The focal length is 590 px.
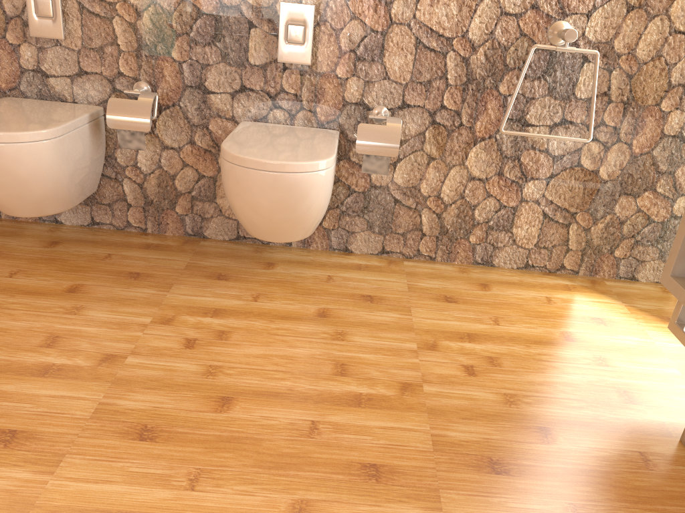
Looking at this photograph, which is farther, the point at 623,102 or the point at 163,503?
the point at 623,102

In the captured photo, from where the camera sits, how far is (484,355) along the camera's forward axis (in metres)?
1.85

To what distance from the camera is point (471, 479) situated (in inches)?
53.7

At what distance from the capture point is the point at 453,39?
81.9 inches

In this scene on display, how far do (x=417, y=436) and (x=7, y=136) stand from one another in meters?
1.46

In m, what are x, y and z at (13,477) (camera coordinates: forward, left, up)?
(1.24, 0.69, -0.46)

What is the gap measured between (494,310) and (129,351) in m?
1.23

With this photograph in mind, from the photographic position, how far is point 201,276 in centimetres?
214

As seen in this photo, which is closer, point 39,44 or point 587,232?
point 39,44

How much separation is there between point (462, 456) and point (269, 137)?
1186mm

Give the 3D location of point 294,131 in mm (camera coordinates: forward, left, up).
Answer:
(2127, 171, 447)

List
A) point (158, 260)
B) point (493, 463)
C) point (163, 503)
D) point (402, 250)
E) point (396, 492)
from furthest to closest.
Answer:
point (402, 250) > point (158, 260) > point (493, 463) > point (396, 492) > point (163, 503)

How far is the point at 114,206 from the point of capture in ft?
7.79

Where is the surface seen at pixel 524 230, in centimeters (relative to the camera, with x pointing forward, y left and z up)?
(237, -73, 10)

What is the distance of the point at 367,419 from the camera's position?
1519 mm

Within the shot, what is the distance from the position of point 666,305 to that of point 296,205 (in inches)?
59.4

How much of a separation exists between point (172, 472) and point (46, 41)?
1642mm

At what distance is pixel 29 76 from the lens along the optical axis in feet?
7.13

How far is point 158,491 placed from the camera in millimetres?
1246

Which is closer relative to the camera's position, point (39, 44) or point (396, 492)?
point (396, 492)

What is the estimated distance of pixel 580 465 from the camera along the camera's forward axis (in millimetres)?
1440

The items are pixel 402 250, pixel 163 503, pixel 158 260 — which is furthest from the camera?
pixel 402 250

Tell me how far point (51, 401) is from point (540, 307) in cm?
162
